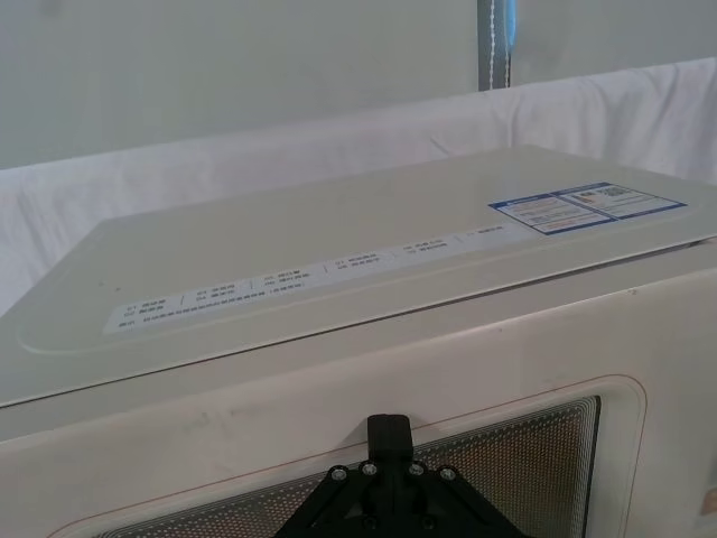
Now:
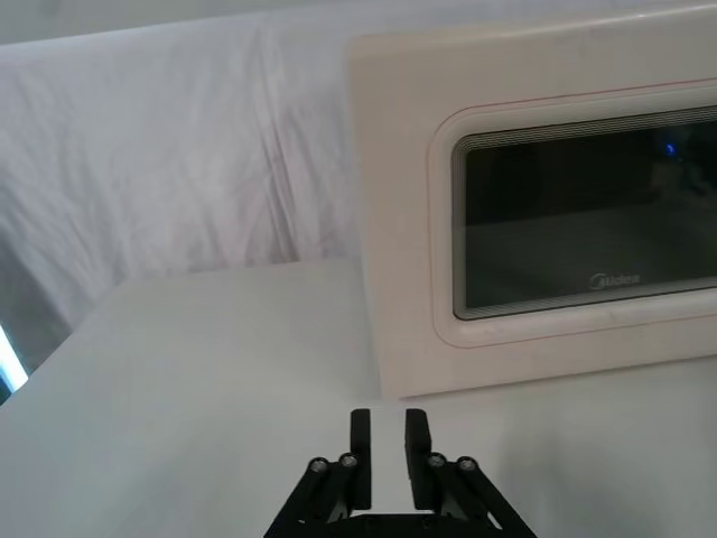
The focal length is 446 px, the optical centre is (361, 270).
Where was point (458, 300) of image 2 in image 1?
out of view
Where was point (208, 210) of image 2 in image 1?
out of view
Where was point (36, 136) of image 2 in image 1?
out of view
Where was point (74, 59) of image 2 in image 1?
out of view
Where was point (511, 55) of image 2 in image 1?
[127, 455]
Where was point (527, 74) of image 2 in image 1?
[163, 468]
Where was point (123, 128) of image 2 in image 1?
out of view
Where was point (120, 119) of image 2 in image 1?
out of view
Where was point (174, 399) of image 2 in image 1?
out of view
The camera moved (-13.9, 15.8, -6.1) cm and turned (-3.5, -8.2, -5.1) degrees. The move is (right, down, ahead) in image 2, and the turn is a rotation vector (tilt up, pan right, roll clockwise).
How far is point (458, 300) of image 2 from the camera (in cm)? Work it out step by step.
Same point in image 1: out of view, so can't triangulate
Depth ~ 29.6 cm
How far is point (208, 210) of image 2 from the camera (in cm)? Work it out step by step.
Same point in image 1: out of view, so can't triangulate
Depth ~ 63.5 cm
